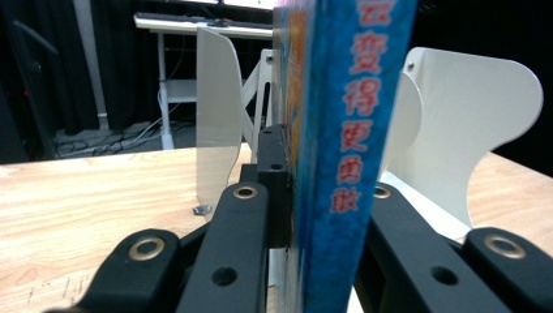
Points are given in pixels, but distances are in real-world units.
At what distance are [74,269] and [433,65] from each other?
40.4cm

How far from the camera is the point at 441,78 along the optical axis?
320mm

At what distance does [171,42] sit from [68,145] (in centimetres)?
84.5

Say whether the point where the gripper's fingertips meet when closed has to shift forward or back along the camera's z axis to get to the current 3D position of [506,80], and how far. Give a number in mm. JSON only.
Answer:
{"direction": "forward", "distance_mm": 153}

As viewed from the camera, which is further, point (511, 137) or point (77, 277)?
point (511, 137)

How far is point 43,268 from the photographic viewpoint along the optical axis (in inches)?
8.43

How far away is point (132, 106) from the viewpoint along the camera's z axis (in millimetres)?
1811

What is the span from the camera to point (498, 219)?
1.085 ft

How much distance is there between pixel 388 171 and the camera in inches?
15.94

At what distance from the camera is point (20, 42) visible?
0.996 metres

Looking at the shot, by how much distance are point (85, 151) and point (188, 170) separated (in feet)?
5.074

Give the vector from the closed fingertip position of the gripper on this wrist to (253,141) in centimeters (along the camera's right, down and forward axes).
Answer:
(-3.0, -1.2, 20.6)

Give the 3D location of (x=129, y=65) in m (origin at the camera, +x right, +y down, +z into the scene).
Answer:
(-0.888, -0.549, 1.700)

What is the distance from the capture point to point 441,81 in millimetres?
320

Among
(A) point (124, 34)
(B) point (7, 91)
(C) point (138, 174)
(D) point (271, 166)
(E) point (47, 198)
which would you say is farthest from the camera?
(A) point (124, 34)

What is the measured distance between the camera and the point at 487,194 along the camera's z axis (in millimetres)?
381

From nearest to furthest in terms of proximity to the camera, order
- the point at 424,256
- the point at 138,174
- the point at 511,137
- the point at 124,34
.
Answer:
the point at 424,256
the point at 511,137
the point at 138,174
the point at 124,34

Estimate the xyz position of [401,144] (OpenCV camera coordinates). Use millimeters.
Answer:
(125, -13, 284)

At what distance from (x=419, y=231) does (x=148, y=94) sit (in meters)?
2.018

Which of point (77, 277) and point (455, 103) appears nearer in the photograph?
point (77, 277)

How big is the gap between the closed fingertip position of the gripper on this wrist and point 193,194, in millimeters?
237

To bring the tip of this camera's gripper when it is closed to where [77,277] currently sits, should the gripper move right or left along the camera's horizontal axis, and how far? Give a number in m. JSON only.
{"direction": "left", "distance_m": 0.154}

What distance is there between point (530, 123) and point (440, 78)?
0.333 ft

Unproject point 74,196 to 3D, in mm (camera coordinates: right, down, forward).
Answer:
(-211, 41, 293)

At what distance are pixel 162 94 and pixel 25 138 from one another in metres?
0.672

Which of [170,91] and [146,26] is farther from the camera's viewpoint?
[170,91]

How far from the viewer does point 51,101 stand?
162.5cm
